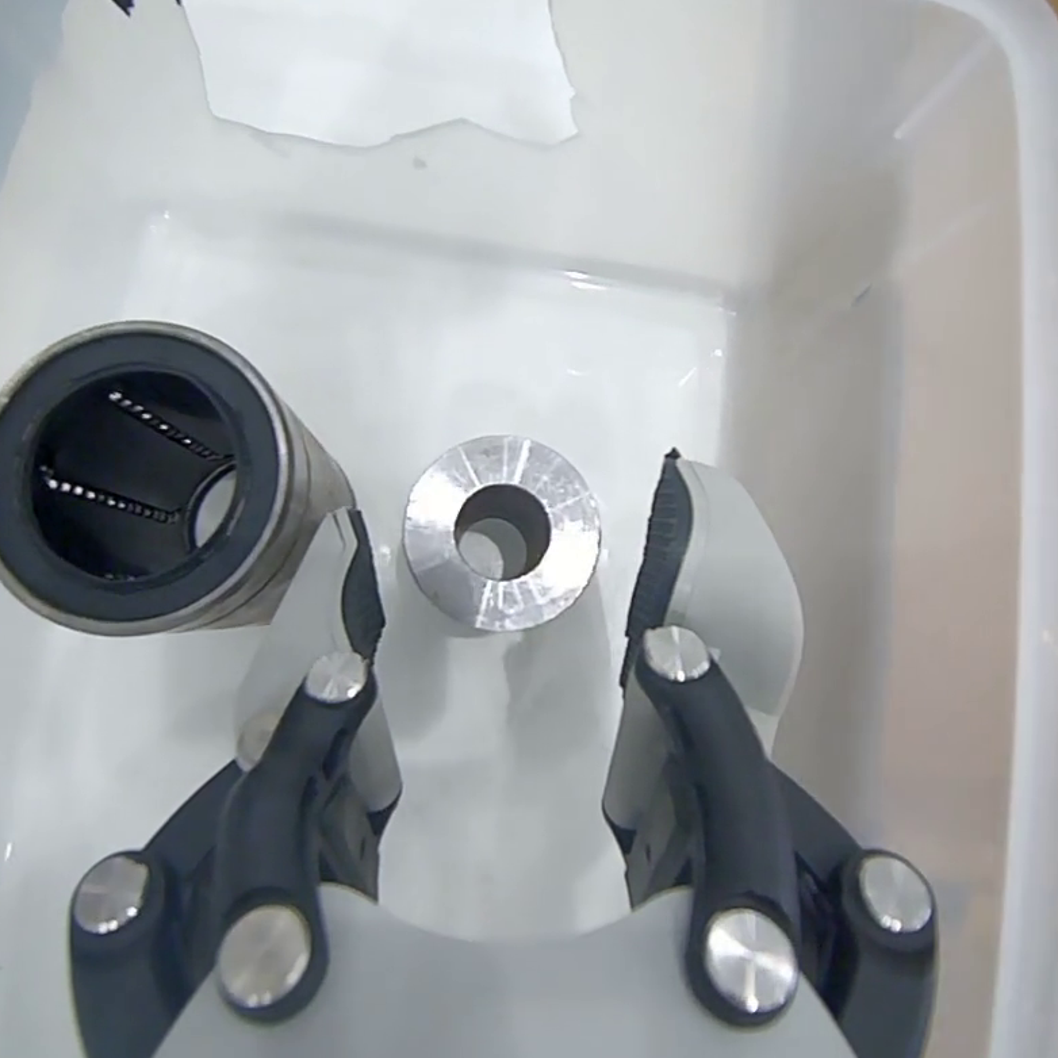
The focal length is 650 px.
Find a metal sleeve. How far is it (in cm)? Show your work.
Location: (560, 531)
Edges: (402, 534), (600, 534)
Size in pixels = 600 − 402 = 198 px
Physical size ≈ 3.8 cm
Distance from the camera = focal length × physical size ÷ size in pixels = 650 × 3.8 ÷ 198 = 12.5 cm
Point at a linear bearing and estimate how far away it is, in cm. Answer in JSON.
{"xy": [140, 482], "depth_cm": 13.7}
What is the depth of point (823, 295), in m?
0.15
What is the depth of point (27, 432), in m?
0.10
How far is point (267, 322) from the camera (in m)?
0.18
